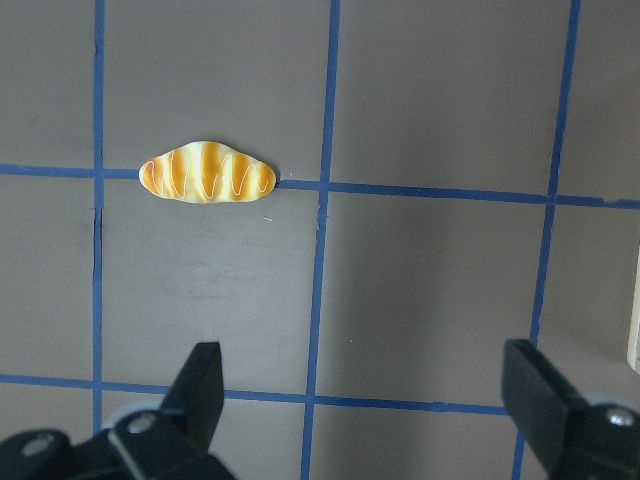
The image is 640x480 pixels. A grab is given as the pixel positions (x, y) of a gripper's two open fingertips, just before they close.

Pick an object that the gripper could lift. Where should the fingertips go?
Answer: [[209, 131], [212, 212]]

